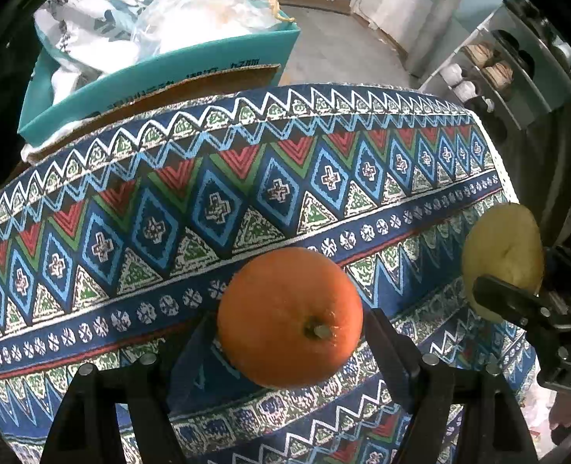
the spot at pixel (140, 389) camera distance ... 0.052 m
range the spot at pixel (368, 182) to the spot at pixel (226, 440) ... 0.191 m
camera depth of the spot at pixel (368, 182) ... 0.158 m
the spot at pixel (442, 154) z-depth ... 0.187 m
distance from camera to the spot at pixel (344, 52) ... 0.816 m
